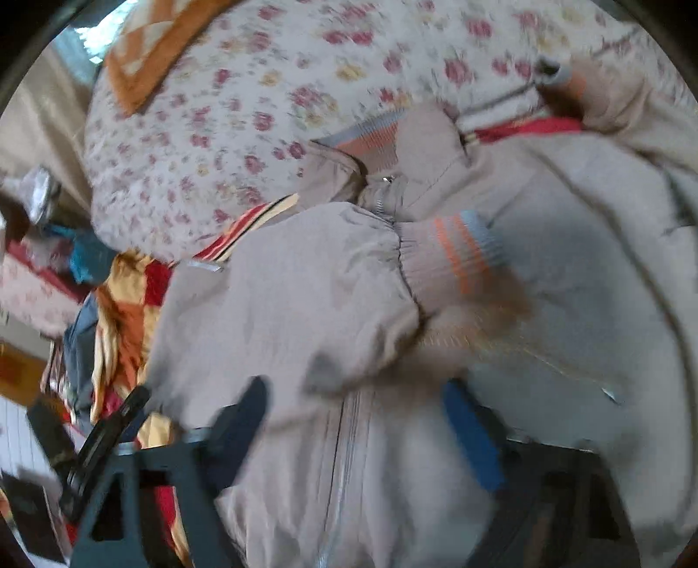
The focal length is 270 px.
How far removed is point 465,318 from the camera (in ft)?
0.416

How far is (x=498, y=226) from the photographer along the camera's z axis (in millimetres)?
137

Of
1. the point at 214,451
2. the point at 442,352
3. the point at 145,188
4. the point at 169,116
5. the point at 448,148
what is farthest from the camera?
the point at 145,188

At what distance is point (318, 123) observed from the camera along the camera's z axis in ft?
0.773

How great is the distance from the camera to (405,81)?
0.182 metres

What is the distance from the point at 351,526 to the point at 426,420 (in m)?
0.068

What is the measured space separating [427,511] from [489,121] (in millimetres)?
297

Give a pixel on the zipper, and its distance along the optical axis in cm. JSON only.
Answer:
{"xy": [344, 471], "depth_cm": 12.4}

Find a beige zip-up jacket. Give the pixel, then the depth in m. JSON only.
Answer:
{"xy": [545, 306], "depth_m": 0.106}

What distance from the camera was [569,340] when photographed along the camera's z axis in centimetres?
9.2

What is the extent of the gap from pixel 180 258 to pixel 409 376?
52.9 centimetres

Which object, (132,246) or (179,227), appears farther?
(132,246)

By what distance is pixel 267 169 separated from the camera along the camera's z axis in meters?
0.291

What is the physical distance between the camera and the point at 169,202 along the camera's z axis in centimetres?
38.6

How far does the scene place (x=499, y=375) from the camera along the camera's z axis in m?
0.106

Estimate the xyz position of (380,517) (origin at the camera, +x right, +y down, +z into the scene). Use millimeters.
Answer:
(14, 97, 99)

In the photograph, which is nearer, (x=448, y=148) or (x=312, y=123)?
(x=448, y=148)

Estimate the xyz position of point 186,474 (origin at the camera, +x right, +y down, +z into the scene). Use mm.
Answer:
(-46, 46, 55)

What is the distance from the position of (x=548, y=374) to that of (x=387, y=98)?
0.850ft
